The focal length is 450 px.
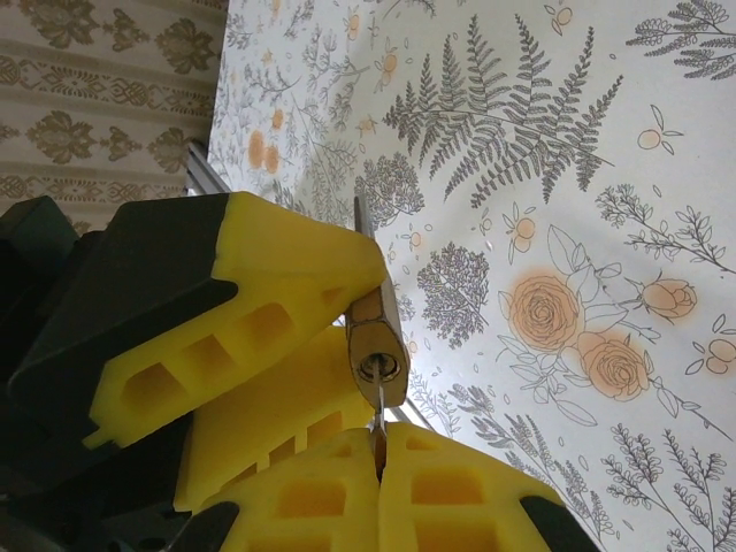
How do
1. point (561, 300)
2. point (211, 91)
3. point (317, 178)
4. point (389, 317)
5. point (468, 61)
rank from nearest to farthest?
point (389, 317) < point (561, 300) < point (468, 61) < point (317, 178) < point (211, 91)

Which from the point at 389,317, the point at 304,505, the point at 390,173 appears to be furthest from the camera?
the point at 390,173

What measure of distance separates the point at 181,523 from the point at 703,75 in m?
0.225

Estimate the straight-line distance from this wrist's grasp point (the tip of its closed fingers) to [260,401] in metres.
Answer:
0.037

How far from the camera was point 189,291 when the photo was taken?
0.253 feet

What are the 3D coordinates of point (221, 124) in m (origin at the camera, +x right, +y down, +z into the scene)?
(-0.186, -0.187, 0.554)

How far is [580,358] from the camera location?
0.696ft

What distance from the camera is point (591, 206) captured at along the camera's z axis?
0.203 meters

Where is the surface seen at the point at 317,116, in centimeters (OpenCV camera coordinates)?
(-4.5, -13.4, 37.8)

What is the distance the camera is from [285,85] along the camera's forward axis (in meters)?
0.421

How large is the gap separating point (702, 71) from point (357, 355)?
6.83 inches

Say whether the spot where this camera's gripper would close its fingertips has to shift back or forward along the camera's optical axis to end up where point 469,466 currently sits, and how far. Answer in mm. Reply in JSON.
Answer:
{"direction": "back", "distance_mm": 21}

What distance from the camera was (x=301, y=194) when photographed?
0.408 meters

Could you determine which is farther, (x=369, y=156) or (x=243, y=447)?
(x=369, y=156)

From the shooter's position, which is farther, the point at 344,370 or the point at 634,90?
the point at 634,90

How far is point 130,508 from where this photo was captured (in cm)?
9.9

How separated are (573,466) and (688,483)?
0.162ft

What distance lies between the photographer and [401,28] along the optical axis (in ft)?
0.963

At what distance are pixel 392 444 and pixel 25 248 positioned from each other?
9.4cm

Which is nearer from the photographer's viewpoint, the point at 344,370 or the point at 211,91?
the point at 344,370

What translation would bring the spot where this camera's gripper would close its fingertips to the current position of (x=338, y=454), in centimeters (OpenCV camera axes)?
(-0.7, -0.4, -1.5)

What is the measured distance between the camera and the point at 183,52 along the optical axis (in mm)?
588

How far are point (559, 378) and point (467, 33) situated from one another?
194 millimetres

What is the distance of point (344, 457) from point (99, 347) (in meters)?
0.045

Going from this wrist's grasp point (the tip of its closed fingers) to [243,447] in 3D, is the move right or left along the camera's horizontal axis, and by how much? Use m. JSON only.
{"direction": "left", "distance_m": 0.032}

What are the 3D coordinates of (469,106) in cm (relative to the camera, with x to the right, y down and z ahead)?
(5.6, -9.6, 25.4)

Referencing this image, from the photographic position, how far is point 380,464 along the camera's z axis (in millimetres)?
74
